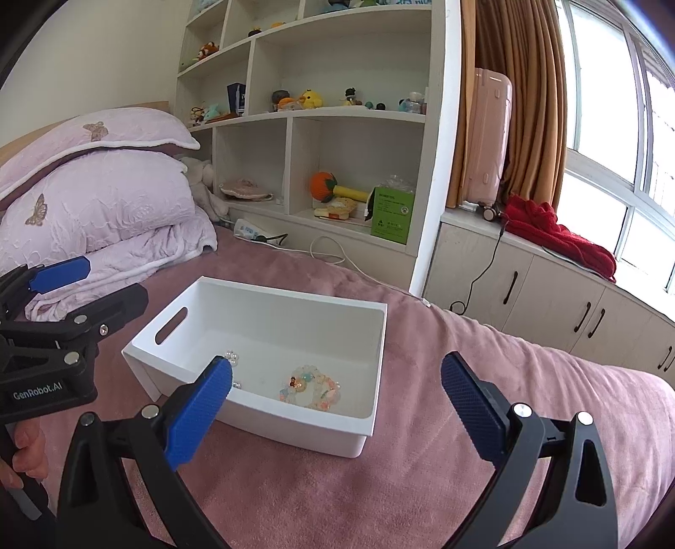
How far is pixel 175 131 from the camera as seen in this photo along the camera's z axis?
48.7 centimetres

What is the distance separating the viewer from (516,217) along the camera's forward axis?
0.792 metres

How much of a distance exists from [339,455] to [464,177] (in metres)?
0.911

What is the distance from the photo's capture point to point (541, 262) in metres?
0.675

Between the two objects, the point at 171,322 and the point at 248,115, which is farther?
the point at 248,115

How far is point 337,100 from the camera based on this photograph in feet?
2.041

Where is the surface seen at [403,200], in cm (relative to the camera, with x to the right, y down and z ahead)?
(14.5, -17.5, 53.6)

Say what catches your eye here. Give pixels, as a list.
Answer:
- pearls (232, 359)
- bracelets (318, 389)

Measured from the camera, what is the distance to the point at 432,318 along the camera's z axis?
45.6 cm

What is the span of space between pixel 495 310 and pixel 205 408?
3.220 feet

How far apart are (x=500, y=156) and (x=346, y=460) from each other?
1.057 metres

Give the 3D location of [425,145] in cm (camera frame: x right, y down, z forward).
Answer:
(18.0, -27.6, 45.7)

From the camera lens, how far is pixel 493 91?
647 millimetres

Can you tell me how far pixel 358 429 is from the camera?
178 millimetres

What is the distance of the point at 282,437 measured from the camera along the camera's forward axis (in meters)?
0.235

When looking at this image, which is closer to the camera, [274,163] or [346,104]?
[346,104]

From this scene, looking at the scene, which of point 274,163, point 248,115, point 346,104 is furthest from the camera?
point 274,163

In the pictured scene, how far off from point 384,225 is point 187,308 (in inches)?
17.58
